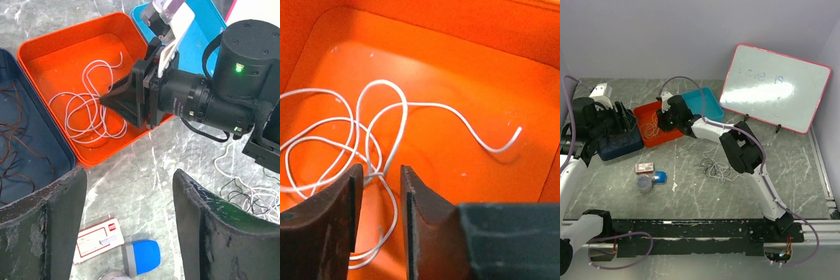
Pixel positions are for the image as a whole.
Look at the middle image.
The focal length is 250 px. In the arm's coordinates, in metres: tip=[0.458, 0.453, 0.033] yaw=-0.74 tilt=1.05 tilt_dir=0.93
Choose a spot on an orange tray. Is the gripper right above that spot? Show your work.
Orange tray: pixel (489, 87)
Spot straight below the gripper: (386, 171)
Offset right in the picture ≈ 0.067 m
Offset up in the picture ≈ 0.051 m
Picture right, in the arm's axes = (cos(yaw), sin(yaw)) = (cos(-0.74), sin(-0.74)) = (0.738, -0.674)
Picture up, in the arm's axes = (-sin(yaw), cos(yaw)) = (0.674, 0.738)
Move = offset right × picture right + offset up × picture up = 0.067 × (0.738, -0.674) + 0.051 × (0.674, 0.738) = (0.084, -0.008) m
New position = tip + move = (0.458, 0.453) + (0.084, -0.008) = (0.542, 0.445) m
Length of the move = √(0.084² + (-0.008)²) = 0.084 m
Lined up (within 0.02 m)? 0.084 ≥ 0.02, so no
